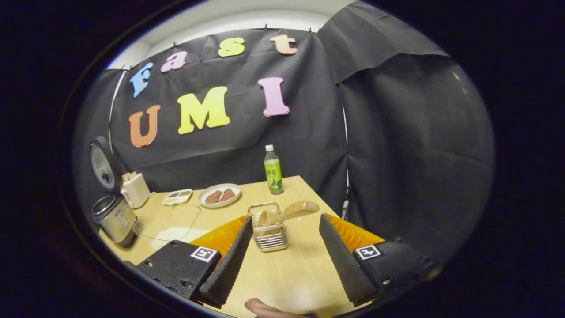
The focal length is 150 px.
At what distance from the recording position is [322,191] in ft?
3.117

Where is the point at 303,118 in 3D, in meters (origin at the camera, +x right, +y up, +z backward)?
(0.135, 0.320, -0.846)

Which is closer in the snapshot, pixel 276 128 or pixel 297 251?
pixel 297 251

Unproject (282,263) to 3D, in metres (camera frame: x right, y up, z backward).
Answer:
(0.000, -0.230, -0.216)

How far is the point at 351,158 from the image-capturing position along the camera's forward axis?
0.887 metres

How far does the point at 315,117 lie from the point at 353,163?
1.411 feet

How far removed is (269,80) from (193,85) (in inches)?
20.85

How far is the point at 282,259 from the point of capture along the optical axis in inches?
9.03

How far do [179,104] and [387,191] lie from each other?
1439 mm

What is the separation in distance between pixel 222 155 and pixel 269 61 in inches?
31.94

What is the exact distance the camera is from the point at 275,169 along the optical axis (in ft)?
1.782

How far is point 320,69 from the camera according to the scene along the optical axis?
78.1 centimetres

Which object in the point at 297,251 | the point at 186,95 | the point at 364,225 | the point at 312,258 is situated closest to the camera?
the point at 312,258

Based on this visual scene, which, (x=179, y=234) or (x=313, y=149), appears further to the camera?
(x=313, y=149)

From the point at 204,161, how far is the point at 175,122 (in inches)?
14.74

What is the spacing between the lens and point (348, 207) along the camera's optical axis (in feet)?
3.263

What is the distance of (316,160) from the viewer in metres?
0.890

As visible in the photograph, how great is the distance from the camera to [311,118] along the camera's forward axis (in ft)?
2.799

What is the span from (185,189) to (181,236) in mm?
580

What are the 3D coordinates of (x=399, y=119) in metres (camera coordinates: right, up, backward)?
(0.571, 0.240, -0.480)

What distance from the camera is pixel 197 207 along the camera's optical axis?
0.483m

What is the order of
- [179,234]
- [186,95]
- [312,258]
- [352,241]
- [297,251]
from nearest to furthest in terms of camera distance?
[352,241]
[312,258]
[297,251]
[179,234]
[186,95]

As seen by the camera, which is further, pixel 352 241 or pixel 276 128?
pixel 276 128
